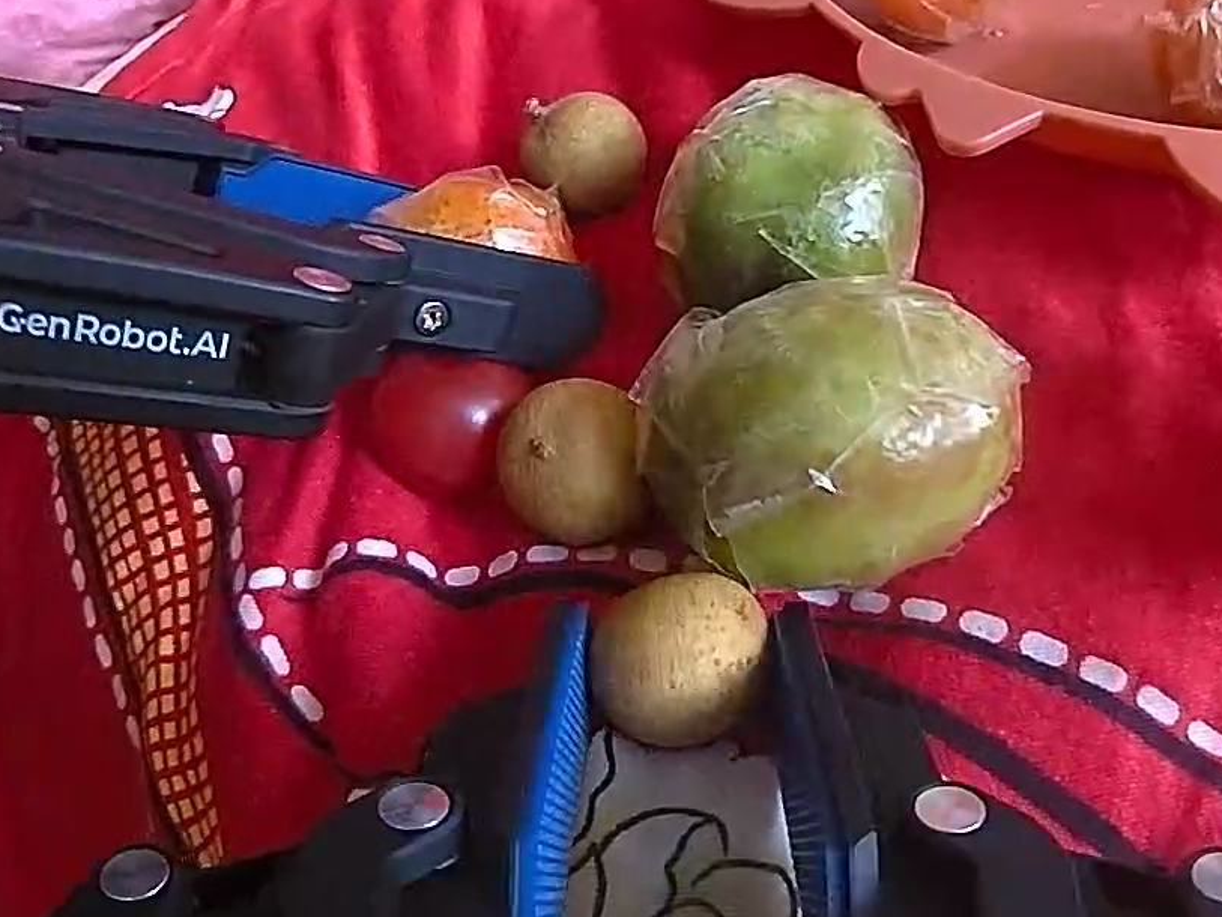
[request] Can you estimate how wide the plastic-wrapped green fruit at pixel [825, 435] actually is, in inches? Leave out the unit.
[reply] 2.0
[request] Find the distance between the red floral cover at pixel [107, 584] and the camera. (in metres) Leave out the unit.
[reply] 0.151
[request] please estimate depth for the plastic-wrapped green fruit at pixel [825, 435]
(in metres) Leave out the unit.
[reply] 0.109
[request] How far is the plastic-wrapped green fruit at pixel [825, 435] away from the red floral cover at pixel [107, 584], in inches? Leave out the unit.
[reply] 5.4
